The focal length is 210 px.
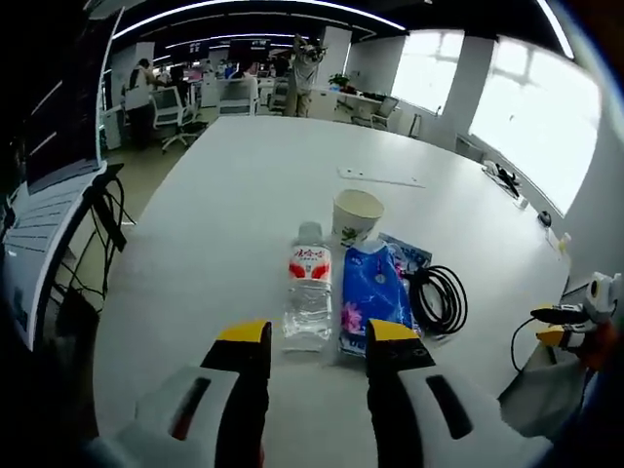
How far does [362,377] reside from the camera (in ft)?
0.616

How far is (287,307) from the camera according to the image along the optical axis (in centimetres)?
21.7

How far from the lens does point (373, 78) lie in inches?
164.08

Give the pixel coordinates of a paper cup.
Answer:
[357, 214]

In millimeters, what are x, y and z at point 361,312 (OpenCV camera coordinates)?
(48, 91, 216)

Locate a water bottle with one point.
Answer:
[309,288]

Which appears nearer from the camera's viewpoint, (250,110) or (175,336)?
(175,336)

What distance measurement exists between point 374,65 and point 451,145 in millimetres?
4431

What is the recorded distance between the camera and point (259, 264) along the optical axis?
27.9 cm

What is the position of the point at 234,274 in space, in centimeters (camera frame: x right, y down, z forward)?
(-11.4, 5.8, 25.9)

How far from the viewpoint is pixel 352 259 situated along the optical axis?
27.8cm

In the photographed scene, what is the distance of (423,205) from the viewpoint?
1.582ft

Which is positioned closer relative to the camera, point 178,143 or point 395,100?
point 178,143

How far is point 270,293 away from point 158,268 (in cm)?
17.9

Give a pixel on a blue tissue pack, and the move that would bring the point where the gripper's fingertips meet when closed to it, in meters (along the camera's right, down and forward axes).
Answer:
[372, 292], offset (0.069, 0.023, 0.111)

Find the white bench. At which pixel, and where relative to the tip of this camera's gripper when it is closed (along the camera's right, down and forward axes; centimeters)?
(244, 185), offset (-15.4, -14.9, 28.5)

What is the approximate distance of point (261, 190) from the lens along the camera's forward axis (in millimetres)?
406

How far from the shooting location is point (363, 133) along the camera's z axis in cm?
88.2

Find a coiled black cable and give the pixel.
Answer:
[441,297]

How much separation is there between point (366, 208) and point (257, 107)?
8.624 ft

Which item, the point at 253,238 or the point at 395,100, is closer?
the point at 253,238

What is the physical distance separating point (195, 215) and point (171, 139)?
270.9 centimetres
